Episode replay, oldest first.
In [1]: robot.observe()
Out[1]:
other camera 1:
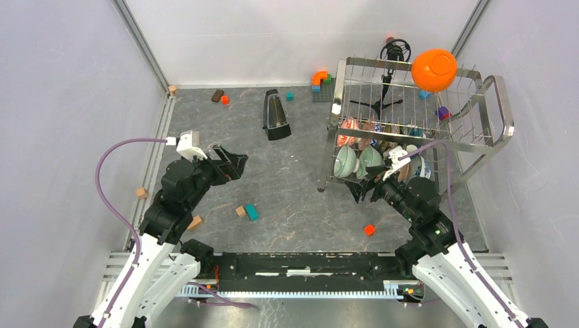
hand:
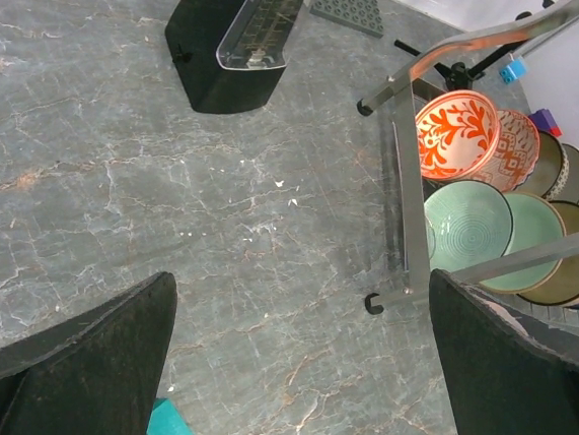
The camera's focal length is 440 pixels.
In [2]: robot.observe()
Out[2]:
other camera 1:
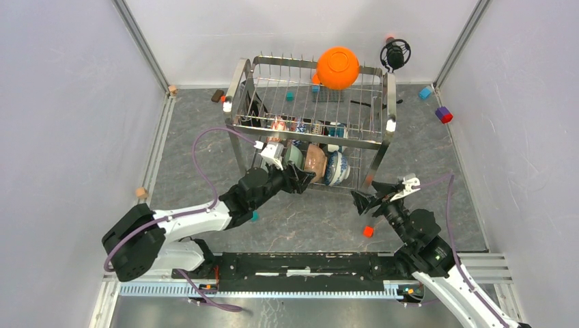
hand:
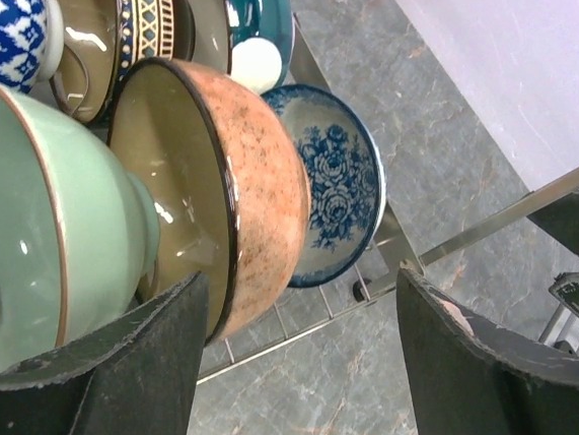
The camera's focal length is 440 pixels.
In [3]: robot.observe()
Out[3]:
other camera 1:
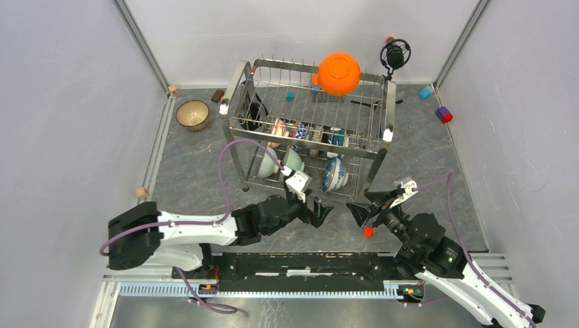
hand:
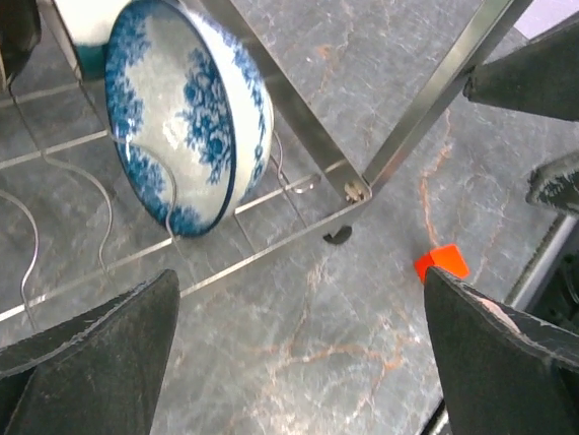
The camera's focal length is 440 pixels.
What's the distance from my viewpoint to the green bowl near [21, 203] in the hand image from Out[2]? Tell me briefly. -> About 0.197 meters.
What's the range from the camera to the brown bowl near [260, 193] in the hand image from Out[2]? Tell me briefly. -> The brown bowl near [260, 193] in the hand image from Out[2] sits about 0.158 meters away.
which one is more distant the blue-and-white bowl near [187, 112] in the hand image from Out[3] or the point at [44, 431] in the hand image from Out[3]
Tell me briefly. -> The blue-and-white bowl near [187, 112] in the hand image from Out[3] lies farther out.
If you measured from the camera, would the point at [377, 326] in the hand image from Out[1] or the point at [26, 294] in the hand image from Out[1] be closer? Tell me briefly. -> The point at [26, 294] in the hand image from Out[1] is closest.
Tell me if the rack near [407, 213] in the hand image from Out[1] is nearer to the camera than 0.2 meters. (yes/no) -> no
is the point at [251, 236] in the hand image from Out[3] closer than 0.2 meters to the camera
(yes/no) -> no
